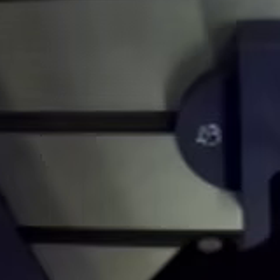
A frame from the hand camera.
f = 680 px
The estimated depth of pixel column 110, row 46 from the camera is 22.6 centimetres.
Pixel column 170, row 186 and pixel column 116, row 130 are 2.9 centimetres apart.
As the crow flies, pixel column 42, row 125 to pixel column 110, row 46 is 4.5 centimetres.
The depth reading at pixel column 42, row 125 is 25.1 centimetres.
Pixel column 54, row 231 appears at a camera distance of 27.5 centimetres.
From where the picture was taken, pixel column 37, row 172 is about 25.6 centimetres away.
